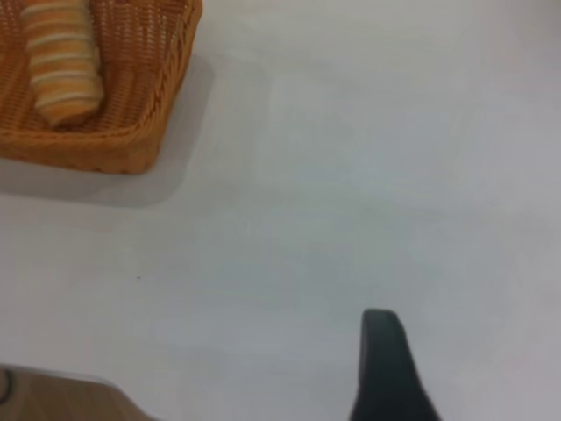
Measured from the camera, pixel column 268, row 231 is 48.7cm away.
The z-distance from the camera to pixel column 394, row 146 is 54.2cm.
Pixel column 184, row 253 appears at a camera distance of 47.3cm.
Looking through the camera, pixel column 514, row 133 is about 55.4cm away.
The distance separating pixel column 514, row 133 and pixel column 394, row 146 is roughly 12.7cm.
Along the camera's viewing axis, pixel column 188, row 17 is 50.2cm out.
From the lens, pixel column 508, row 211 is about 50.5cm away.
